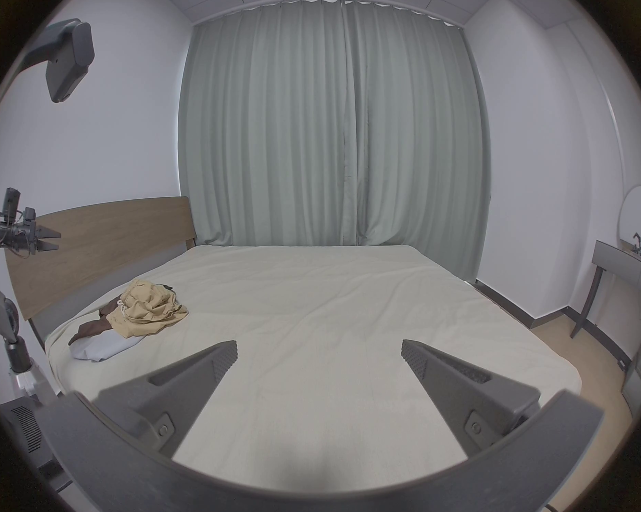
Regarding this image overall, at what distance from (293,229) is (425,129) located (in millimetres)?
1391

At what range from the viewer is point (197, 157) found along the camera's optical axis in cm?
121.9

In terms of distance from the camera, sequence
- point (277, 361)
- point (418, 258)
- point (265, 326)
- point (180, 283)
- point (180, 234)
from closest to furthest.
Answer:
point (277, 361), point (265, 326), point (180, 283), point (418, 258), point (180, 234)

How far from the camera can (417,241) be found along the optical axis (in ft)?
4.742

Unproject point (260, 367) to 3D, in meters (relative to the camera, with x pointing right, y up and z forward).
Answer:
(-0.146, -0.272, 0.377)

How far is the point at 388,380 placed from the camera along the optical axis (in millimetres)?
334

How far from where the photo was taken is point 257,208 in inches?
55.32

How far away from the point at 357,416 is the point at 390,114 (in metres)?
1.710

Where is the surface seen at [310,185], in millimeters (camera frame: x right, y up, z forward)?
(-77, 560, 1346)

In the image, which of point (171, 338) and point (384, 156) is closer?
point (171, 338)

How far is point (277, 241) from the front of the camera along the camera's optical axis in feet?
4.998

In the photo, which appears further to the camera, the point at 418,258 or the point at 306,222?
the point at 306,222

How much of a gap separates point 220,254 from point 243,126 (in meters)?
1.069

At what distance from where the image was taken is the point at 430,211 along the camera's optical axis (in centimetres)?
133.6

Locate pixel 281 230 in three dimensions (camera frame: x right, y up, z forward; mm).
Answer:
(-331, 219, 1470)

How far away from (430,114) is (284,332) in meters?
1.813

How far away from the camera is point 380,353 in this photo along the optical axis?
0.412 meters

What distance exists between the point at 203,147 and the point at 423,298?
6.181ft

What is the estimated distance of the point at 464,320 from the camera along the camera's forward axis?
19.23 inches

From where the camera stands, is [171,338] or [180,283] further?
[180,283]

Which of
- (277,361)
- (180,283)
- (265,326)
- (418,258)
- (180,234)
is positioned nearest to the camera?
(277,361)

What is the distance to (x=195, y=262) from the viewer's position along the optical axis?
1054mm

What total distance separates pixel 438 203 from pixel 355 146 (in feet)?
2.745
